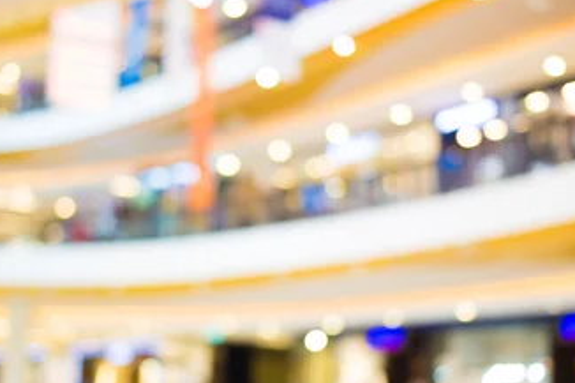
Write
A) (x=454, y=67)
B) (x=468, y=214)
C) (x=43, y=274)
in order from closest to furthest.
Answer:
(x=468, y=214) → (x=454, y=67) → (x=43, y=274)

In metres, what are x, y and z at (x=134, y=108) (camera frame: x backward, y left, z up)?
(-24.51, 3.51, 1.91)

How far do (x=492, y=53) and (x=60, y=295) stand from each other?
1172cm

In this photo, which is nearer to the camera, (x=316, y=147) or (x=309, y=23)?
(x=309, y=23)

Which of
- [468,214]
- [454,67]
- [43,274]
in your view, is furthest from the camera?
[43,274]

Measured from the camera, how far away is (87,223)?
2715 centimetres

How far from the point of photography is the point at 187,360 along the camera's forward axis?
29505mm

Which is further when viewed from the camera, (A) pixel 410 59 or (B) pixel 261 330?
(B) pixel 261 330

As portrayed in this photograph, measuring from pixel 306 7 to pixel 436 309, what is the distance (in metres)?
6.93

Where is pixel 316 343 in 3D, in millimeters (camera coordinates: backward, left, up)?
(-26404, -719, -3755)

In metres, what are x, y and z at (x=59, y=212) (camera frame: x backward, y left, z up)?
(-32.67, 7.03, -0.65)

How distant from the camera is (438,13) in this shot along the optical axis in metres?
18.2

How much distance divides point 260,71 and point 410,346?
23.6 feet

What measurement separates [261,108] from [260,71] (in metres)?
2.89

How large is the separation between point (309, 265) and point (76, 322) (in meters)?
10.9

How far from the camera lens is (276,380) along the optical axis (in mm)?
28490

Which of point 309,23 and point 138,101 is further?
point 138,101

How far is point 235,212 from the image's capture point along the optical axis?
22518 mm

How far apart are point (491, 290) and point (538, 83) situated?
4076 millimetres

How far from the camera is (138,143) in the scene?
26768 mm

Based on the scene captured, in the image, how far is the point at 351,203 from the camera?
20842 millimetres

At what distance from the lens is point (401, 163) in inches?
957

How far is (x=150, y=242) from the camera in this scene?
2230cm
